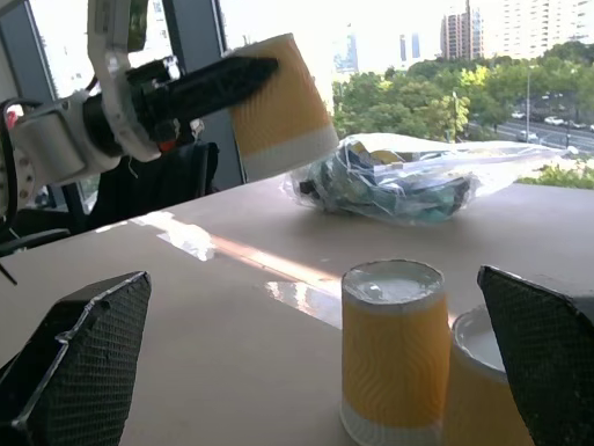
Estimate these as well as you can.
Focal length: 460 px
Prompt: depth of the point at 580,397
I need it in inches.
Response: Somewhere near 2.8 inches.

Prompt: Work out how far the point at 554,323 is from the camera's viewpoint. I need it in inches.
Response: The point at 554,323 sits about 3.1 inches away.

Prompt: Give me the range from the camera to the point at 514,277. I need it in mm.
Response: It's 92 millimeters away.

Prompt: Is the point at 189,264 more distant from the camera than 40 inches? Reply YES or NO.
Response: NO

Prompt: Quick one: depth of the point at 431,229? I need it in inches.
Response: I'd estimate 21.2 inches.

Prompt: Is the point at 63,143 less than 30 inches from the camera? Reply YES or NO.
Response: YES

